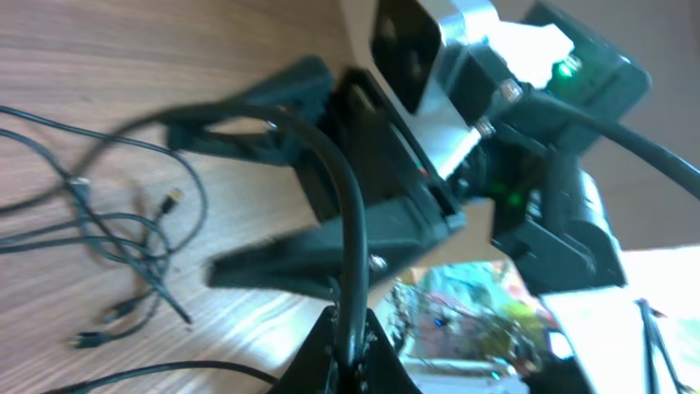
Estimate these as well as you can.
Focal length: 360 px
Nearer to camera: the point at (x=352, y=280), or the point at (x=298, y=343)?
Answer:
The point at (x=352, y=280).
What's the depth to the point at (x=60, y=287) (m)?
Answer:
Around 0.338 m.
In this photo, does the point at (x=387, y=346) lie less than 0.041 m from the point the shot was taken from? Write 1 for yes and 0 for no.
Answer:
0
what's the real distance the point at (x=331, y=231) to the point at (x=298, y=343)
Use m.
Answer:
Around 0.528 m.
